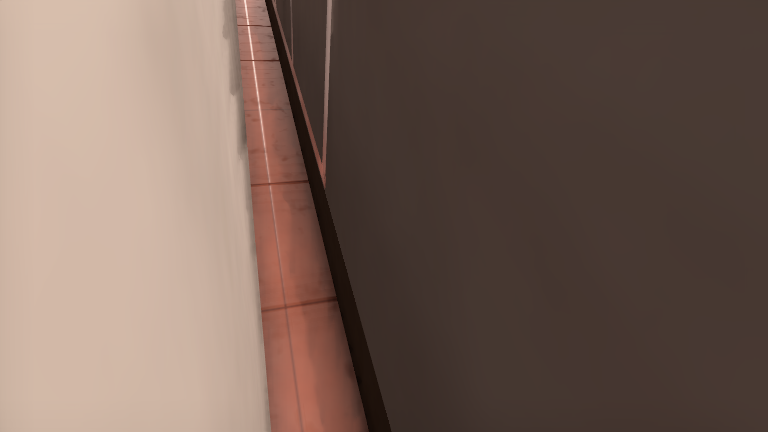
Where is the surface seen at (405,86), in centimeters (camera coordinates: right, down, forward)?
(1.6, -9.8, 30.5)

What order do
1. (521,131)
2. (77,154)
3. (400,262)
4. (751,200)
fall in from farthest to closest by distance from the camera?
(400,262)
(521,131)
(751,200)
(77,154)

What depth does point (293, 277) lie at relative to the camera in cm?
74.2

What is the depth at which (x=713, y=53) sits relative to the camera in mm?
102

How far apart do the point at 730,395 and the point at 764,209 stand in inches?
1.97

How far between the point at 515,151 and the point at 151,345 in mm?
164

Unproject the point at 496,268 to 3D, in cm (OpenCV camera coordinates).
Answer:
(5.8, 2.7, 20.9)

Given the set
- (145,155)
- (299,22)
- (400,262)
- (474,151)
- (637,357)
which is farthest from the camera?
(299,22)

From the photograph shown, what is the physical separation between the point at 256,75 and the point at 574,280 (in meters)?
1.343

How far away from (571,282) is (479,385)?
0.366ft

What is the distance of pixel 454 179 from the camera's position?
0.244m

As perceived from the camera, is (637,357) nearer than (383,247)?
Yes

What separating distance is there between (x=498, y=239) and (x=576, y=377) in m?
0.071

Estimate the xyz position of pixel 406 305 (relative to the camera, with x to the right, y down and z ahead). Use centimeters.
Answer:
(2.0, 7.8, 35.4)

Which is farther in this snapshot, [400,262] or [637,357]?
[400,262]

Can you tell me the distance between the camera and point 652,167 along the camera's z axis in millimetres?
121

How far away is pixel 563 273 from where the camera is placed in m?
0.162

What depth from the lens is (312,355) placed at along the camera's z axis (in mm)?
637

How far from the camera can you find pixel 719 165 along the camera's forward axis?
103 millimetres

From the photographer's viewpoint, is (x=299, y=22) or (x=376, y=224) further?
(x=299, y=22)

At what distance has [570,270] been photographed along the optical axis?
158 millimetres

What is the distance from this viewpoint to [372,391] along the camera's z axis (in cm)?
51.9

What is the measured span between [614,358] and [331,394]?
527mm
